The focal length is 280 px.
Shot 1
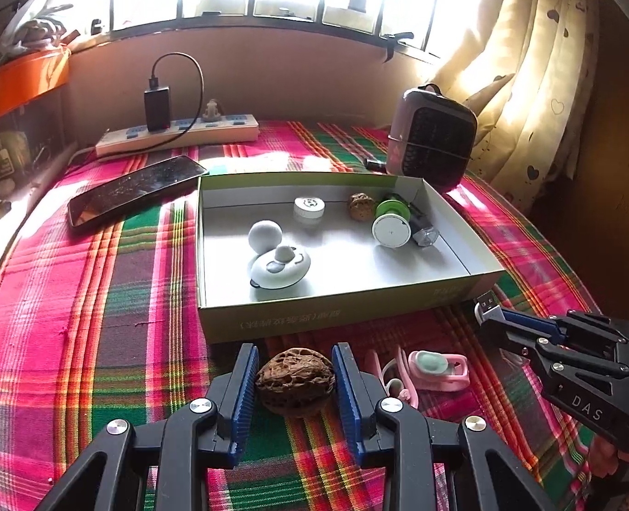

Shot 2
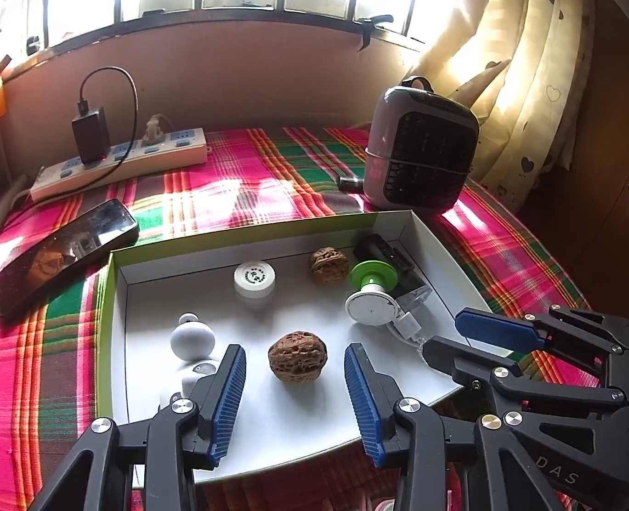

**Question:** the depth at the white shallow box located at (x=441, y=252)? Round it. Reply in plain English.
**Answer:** Looks like 21 cm.

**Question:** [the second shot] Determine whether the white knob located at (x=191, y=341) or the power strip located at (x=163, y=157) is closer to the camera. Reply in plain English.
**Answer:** That's the white knob.

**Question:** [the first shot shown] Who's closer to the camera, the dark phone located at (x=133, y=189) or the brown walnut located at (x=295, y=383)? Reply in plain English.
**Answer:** I'd say the brown walnut.

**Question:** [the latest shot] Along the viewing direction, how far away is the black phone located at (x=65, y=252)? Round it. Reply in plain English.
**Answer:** Roughly 18 cm.

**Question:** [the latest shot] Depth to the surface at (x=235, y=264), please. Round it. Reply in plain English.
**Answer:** Approximately 21 cm.

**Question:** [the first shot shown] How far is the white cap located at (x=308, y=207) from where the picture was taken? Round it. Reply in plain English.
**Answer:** Estimated at 24 cm.

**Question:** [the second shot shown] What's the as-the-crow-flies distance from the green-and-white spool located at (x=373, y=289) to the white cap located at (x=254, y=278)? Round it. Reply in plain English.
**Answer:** Best guess: 8 cm.

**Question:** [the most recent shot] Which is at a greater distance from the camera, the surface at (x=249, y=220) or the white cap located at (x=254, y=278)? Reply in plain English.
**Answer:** That's the surface at (x=249, y=220).

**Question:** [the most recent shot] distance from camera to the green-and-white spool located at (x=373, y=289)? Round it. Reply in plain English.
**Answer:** Depth: 18 cm.

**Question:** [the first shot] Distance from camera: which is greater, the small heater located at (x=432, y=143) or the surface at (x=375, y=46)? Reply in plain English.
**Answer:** That would be the surface at (x=375, y=46).

